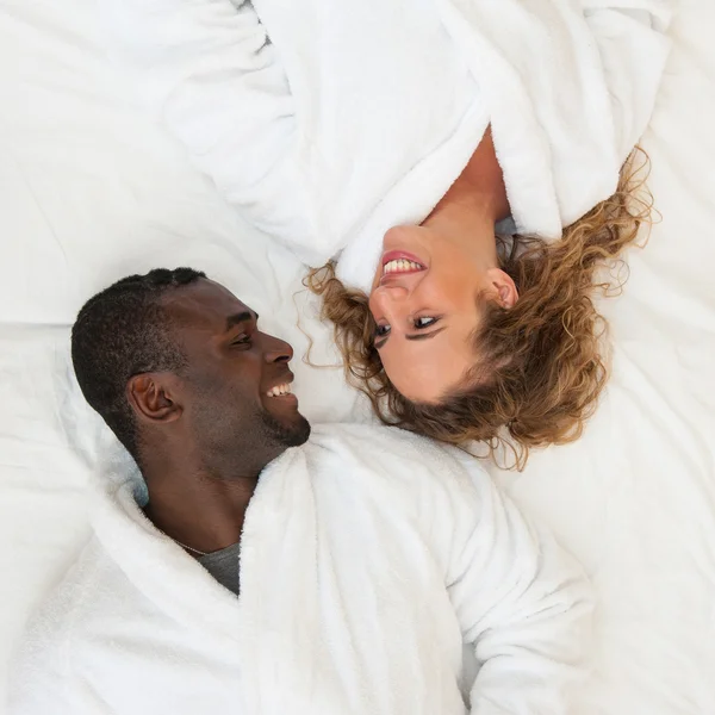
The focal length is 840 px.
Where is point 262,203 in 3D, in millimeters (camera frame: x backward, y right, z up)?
(-1569, -177, 288)

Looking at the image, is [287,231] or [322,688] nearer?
[322,688]

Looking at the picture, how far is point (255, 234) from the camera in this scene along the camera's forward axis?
5.49ft

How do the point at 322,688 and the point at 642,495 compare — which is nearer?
the point at 322,688

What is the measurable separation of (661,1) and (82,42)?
3.65 ft

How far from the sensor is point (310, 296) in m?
1.69

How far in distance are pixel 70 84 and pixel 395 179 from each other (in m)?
0.65

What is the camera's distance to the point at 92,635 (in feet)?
4.52

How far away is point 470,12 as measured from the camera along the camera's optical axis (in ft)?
4.76

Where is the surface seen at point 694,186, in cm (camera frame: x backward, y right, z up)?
(-169, 68, 34)

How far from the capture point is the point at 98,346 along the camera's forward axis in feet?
4.59

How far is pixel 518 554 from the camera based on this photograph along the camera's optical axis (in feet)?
4.93

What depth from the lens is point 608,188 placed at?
1.57 meters

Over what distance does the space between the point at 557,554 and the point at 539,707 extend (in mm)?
268

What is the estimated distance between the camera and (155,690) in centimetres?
135

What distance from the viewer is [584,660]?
4.88 ft

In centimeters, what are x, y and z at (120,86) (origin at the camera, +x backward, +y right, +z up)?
(-161, -45, 52)

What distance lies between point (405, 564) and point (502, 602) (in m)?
0.19

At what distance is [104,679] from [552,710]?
0.74m

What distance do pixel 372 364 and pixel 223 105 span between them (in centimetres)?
56
